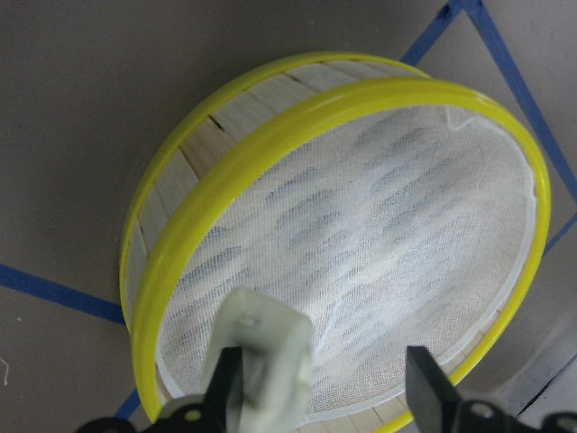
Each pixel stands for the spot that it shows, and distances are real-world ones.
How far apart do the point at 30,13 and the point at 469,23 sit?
0.669 ft

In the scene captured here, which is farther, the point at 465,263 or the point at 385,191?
the point at 465,263

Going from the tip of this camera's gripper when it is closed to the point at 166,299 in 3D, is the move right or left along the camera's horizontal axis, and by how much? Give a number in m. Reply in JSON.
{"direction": "left", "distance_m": 0.056}

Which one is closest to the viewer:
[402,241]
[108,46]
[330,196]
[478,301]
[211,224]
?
[211,224]

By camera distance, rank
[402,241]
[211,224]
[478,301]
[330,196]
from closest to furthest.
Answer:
1. [211,224]
2. [330,196]
3. [402,241]
4. [478,301]

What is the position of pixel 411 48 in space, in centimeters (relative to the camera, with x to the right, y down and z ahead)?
(6.1, -8.6, 21.4)

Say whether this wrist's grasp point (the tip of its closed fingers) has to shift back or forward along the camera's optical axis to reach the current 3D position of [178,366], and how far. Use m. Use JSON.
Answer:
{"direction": "forward", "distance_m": 0.027}

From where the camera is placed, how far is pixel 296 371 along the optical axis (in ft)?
0.511

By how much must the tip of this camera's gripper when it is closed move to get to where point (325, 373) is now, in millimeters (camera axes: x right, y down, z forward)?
(8, 36, 91)

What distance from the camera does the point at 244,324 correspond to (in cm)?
15.4

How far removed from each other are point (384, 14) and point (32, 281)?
207 mm

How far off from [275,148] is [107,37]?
0.083 m

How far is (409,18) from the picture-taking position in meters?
0.207

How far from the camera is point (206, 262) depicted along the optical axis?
0.178m

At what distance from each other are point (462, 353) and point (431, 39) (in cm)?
18.7

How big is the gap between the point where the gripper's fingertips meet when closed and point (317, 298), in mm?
62

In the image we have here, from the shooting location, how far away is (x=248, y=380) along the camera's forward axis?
152mm

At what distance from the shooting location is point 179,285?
17.2 cm

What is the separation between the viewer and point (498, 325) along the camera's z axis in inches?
10.00

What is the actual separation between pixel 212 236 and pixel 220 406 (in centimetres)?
7.6

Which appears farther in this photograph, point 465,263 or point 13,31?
point 465,263

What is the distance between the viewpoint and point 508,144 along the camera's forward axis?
7.58 inches

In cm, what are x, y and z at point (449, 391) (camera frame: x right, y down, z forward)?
(4.6, 5.1, 12.1)

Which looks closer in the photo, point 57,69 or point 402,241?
point 57,69

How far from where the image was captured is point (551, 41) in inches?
9.93

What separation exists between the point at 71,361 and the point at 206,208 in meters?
0.142

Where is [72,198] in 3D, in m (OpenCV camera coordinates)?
(-0.095, -0.008, 0.180)
